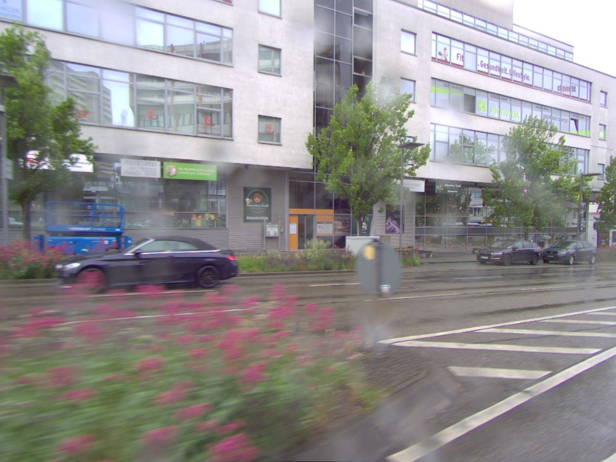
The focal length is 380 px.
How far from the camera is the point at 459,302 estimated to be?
27.2ft

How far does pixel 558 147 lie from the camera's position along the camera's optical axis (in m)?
30.3

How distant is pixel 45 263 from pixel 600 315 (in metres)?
14.4

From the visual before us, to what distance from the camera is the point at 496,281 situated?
12878mm

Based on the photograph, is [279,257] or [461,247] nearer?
[279,257]

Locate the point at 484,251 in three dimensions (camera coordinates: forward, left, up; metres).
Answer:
(22.37, -10.43, -1.14)

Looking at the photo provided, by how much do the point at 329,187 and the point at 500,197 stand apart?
1743 centimetres

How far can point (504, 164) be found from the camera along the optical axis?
3067 centimetres

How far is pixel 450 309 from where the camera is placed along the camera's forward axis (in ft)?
24.8

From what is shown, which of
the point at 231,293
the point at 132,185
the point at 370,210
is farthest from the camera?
the point at 370,210

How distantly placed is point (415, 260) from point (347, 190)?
6.29 m

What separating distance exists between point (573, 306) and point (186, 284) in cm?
967

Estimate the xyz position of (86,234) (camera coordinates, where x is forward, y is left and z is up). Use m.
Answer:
(16.55, 9.65, -0.14)

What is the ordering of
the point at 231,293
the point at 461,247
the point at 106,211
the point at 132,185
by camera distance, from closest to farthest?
the point at 231,293 < the point at 106,211 < the point at 132,185 < the point at 461,247

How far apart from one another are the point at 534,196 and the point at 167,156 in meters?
27.3

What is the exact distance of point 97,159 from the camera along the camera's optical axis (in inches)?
851

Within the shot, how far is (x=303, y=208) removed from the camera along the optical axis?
90.3ft

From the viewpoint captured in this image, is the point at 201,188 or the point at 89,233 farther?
the point at 201,188

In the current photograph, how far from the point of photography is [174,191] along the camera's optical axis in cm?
2362

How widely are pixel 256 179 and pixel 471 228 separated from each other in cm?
2180

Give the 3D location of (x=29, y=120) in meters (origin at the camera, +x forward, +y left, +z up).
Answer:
(14.45, 10.55, 4.01)

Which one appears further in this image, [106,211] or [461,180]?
[461,180]

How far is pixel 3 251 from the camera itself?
1075 centimetres
